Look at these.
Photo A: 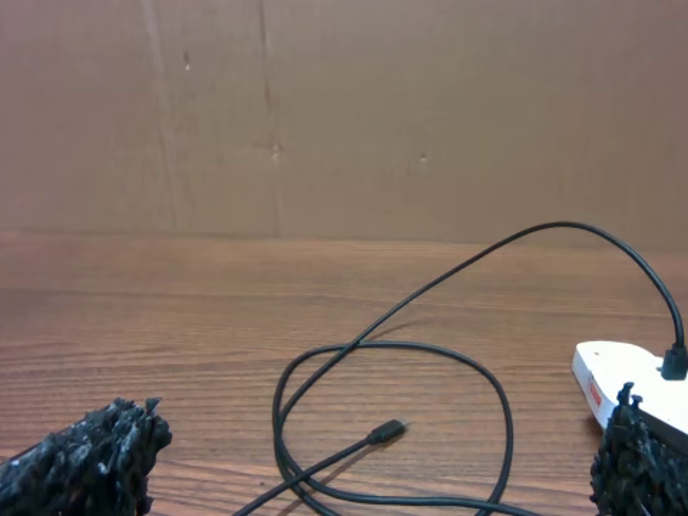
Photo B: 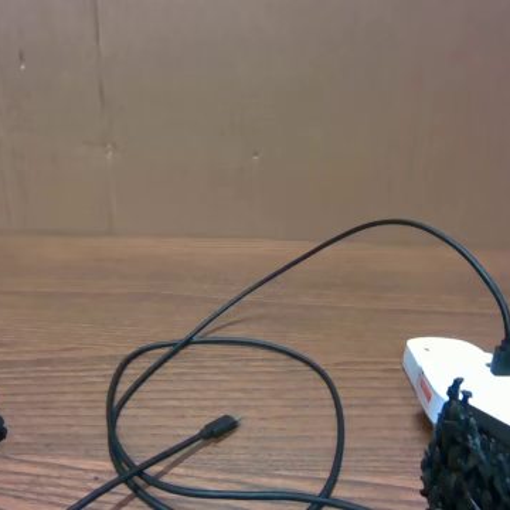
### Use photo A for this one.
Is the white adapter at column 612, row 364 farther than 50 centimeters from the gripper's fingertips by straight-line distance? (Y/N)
N.

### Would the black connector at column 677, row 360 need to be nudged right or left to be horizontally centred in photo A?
Left.

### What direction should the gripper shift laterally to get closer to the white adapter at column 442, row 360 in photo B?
Right.

